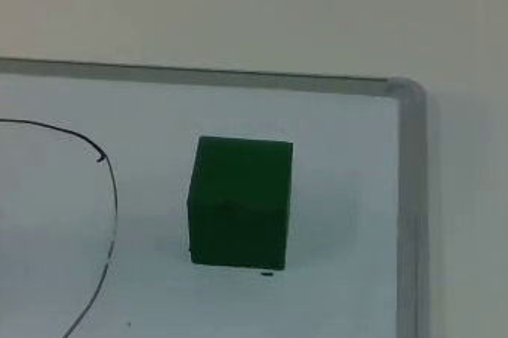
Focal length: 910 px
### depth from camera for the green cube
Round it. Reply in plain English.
Somewhere near 45 cm.

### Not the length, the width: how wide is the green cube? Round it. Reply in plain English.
About 5 cm.

